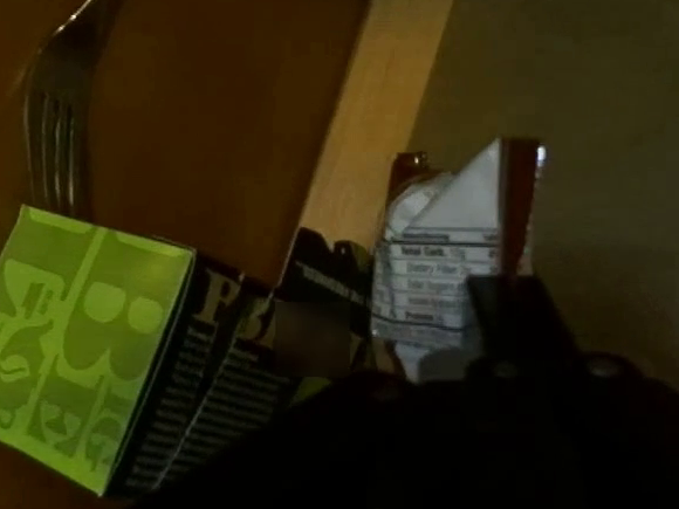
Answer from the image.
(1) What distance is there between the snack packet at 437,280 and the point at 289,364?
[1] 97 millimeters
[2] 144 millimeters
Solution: 1
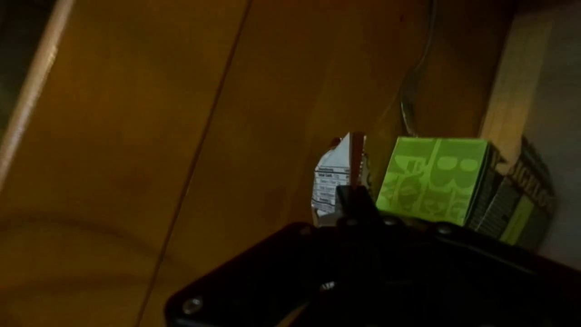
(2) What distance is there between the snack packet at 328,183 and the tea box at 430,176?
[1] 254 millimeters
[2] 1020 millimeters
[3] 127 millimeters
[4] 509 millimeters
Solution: 3
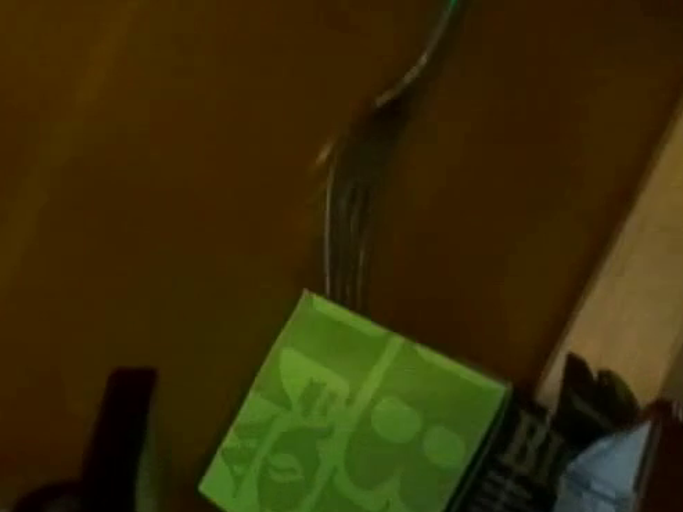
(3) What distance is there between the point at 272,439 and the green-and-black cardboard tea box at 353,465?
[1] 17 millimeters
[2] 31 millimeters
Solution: 2
